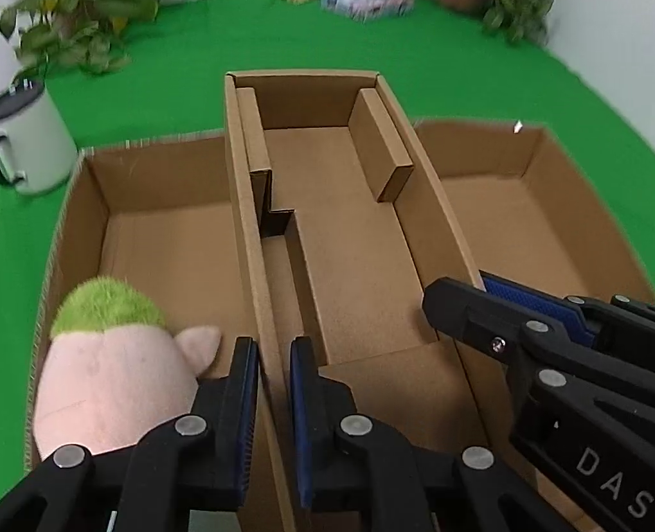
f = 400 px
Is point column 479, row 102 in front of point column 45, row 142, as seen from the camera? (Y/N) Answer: N.
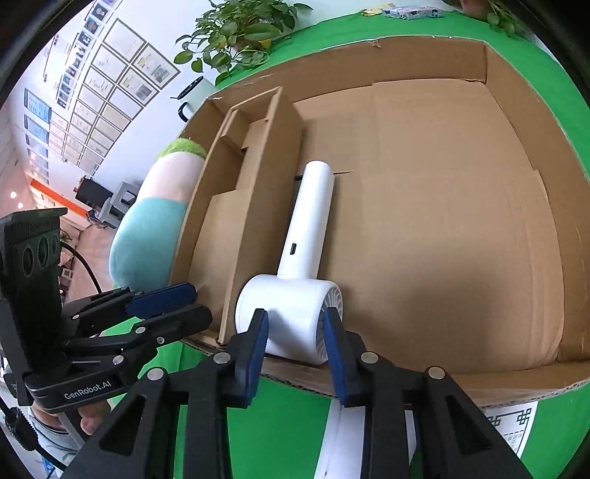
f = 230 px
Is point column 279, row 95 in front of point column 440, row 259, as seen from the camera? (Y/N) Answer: N.
